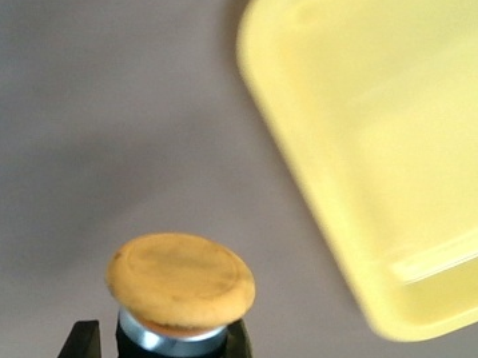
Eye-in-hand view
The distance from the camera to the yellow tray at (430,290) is 33.9 centimetres.
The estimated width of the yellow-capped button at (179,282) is 3.8 centimetres.
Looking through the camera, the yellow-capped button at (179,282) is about 12.9 centimetres away.
